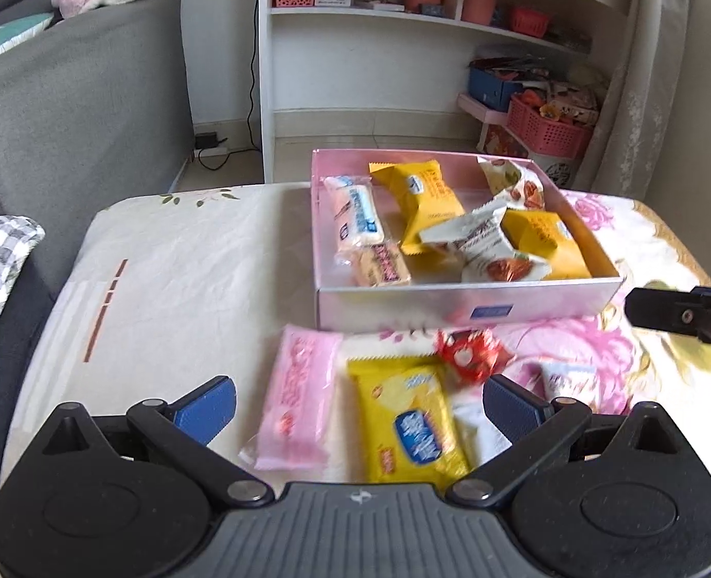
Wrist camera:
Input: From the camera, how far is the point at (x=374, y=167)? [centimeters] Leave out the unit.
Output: 36.1
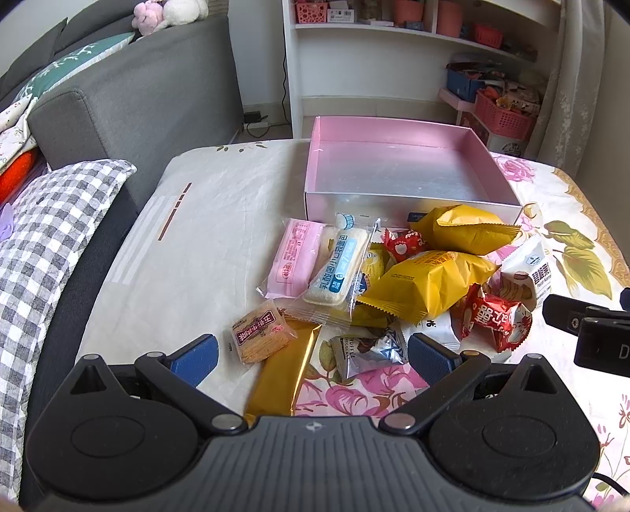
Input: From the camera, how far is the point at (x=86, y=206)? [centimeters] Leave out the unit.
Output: 30.4
